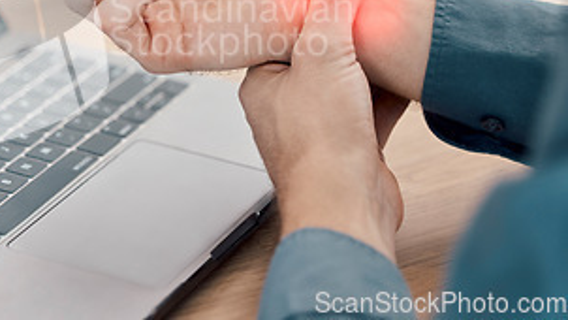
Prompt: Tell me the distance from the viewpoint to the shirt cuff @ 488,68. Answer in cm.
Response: The shirt cuff @ 488,68 appears at a camera distance of 85.6 centimetres.

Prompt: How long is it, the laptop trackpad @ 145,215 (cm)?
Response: Tip to tip, the laptop trackpad @ 145,215 measures about 12.4 centimetres.

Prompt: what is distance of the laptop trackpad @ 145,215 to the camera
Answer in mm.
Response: The z-distance from the camera to the laptop trackpad @ 145,215 is 834 millimetres.

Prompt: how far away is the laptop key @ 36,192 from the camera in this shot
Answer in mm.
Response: Along the camera's viewing axis, the laptop key @ 36,192 is 853 millimetres out.

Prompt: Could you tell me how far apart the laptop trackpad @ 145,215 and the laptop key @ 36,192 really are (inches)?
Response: The actual distance between the laptop trackpad @ 145,215 and the laptop key @ 36,192 is close to 2.2 inches.

